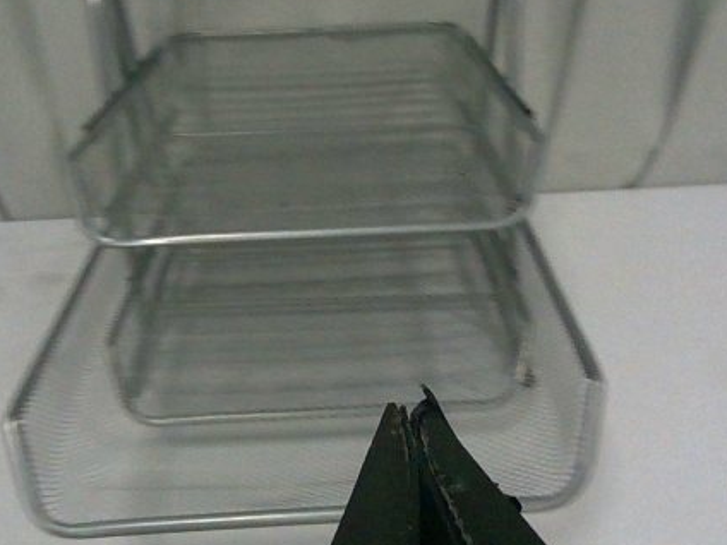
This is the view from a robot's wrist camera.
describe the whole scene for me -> A silver wire-mesh organizer with stacked trays stands on a white surface, and the trays look empty. Behind it is a pale backdrop with vertical folds or panels. Dark pointed gripper fingers poke in from the bottom edge, and the image is a bit blurry.
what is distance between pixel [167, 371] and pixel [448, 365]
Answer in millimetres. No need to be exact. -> 209
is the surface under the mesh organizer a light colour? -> Yes, it's a white or very pale surface.
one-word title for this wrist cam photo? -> Trays
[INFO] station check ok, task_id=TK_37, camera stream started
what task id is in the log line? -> It's TK_37
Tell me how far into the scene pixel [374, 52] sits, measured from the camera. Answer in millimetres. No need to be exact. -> 637
